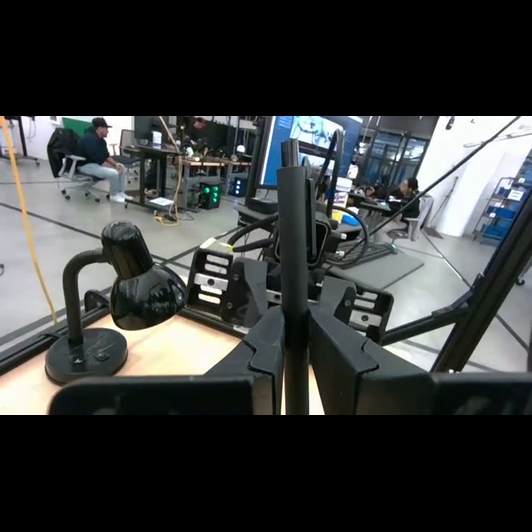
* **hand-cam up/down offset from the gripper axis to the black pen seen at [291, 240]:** up by 31 mm
